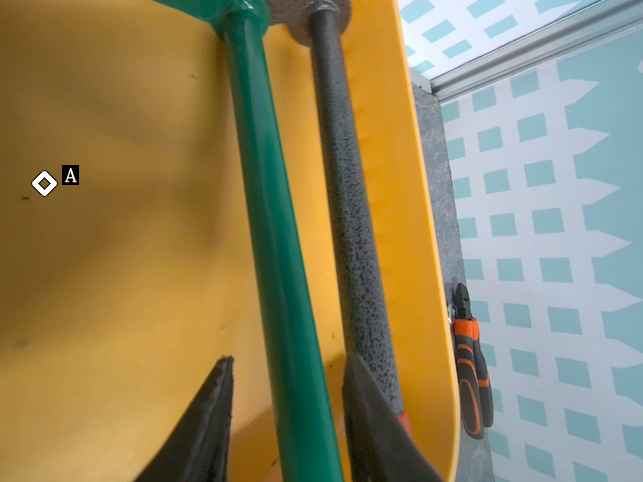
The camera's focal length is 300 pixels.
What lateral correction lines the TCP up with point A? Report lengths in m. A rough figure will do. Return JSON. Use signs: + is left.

{"left_m": 0.10}

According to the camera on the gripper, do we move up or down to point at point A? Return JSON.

{"estimate": "up"}

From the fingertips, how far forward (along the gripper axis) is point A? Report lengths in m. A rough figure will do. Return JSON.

{"estimate_m": 0.05}

